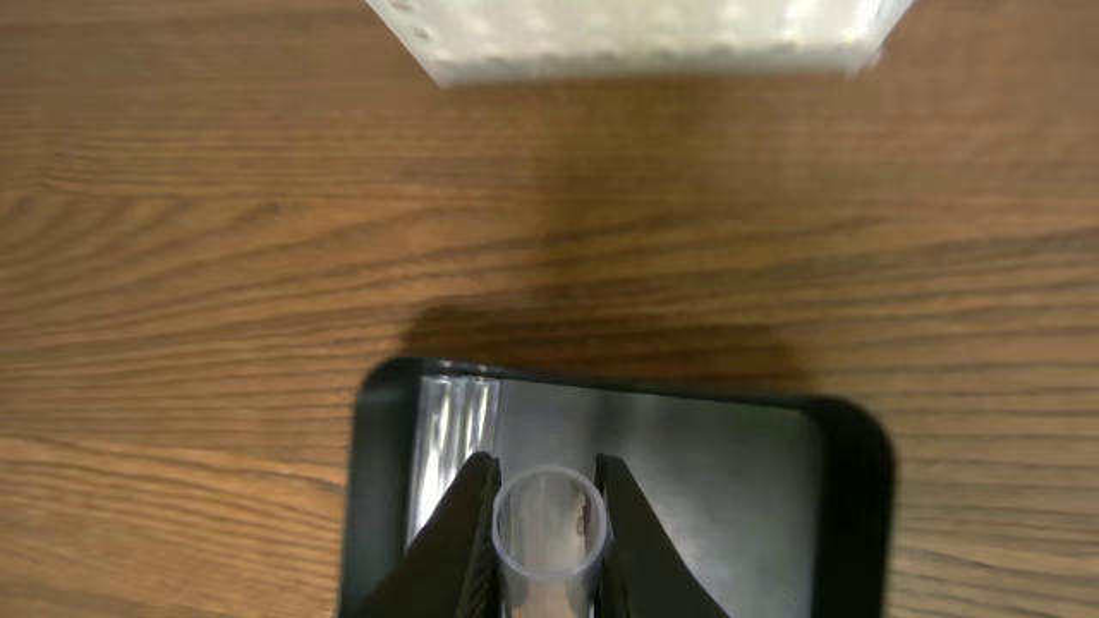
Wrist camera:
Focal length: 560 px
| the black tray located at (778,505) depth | 21.6 cm |
